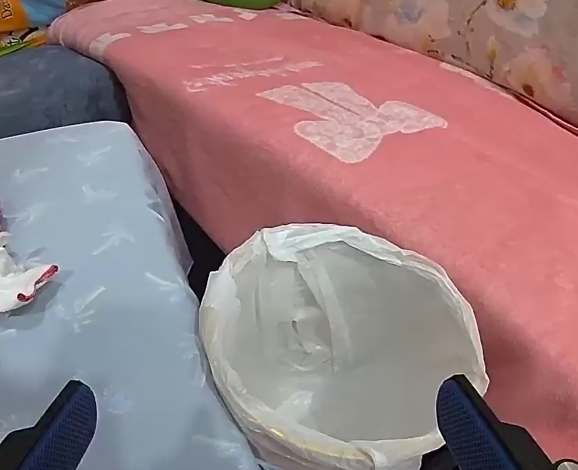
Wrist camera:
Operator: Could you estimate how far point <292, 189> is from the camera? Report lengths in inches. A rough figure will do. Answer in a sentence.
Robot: The distance from the camera to point <292, 189> is 21 inches.
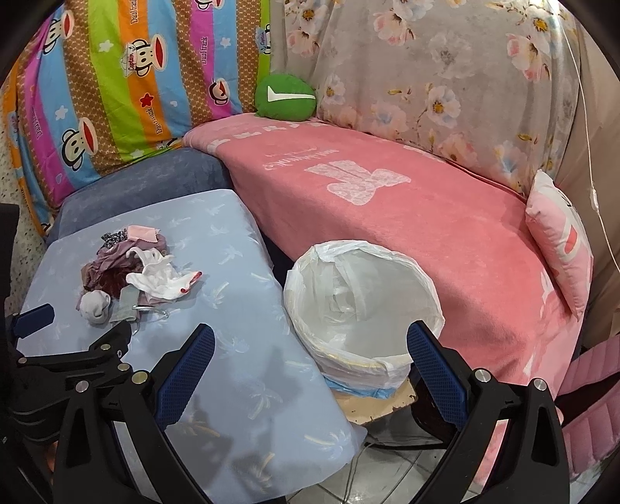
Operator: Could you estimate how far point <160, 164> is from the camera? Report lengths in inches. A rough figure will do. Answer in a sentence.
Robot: The distance from the camera to point <160, 164> is 33 inches.
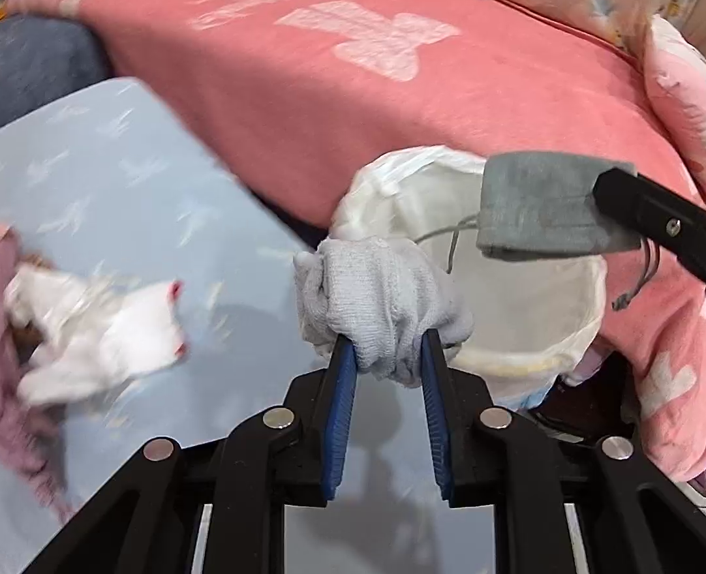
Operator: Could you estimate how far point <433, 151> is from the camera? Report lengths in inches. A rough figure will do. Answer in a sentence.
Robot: The distance from the camera to point <433, 151> is 15 inches.
